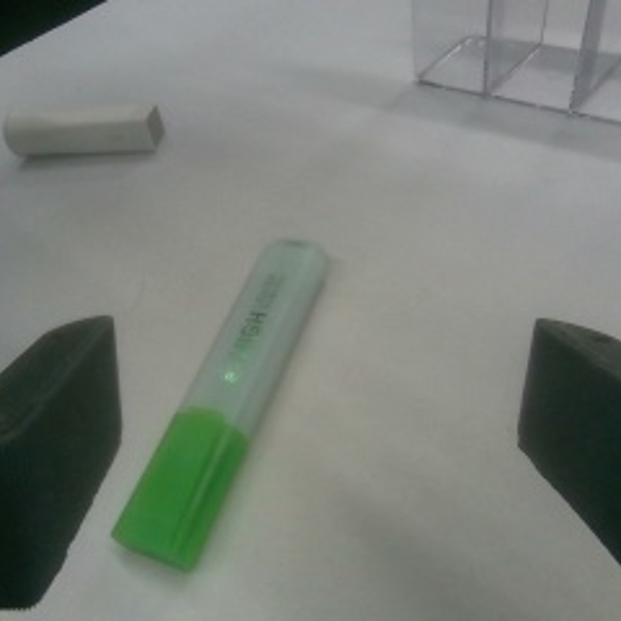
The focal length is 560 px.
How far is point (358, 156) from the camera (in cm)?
26.5
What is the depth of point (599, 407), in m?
0.08
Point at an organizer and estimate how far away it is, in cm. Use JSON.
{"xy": [575, 50], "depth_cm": 23.1}
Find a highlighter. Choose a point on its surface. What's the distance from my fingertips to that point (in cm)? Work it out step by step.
Where the fingertips would meet: at (312, 343), depth ≈ 11.2 cm
Highlighter: at (236, 394), depth ≈ 17.1 cm
Forward = object depth - fingertip depth = 17.1 - 11.2 = 5.9 cm
Right of the fingertips ≈ -1.8 cm
Down from the fingertips ≈ 1.9 cm
Distance = √(forward² + right² + down²) = √(5.9² + (-1.8)² + 1.9²) = 6.5 cm
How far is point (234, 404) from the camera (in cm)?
16.9
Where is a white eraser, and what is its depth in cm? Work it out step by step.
Position in the image: (84, 128)
Edge pixels: (3, 135), (164, 127)
Size in the image = √((164 - 3)² + (135 - 127)²) = 161 px
Real size ≈ 9.3 cm
Distance from the camera = focal length × real size / size in the image = 560 × 9.3 / 161 = 32.3 cm
